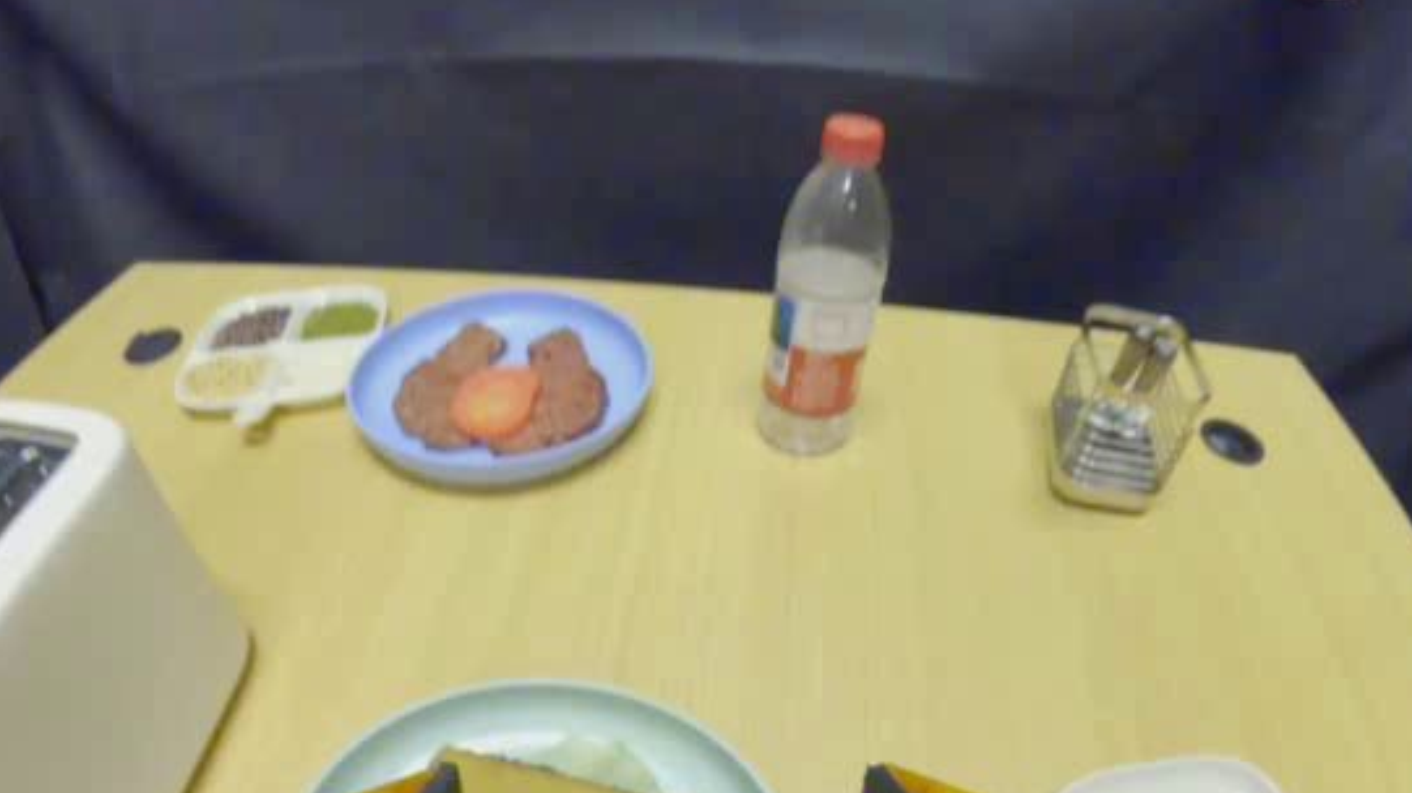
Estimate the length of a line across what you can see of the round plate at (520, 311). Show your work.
Physical size ≈ 21.3 cm
Edges: (348, 388), (648, 388)
Size in pixels = 648 - 348 = 300 px
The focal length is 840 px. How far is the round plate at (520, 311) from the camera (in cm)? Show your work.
Distance from the camera = focal length * physical size / size in pixels = 840 * 21.3 / 300 = 59.6 cm
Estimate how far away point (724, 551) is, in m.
0.47
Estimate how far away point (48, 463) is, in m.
0.28
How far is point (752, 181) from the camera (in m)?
0.76
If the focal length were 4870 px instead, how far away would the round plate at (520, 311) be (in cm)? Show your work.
Distance from the camera = focal length * physical size / size in pixels = 4870 * 21.3 / 300 = 345.8 cm
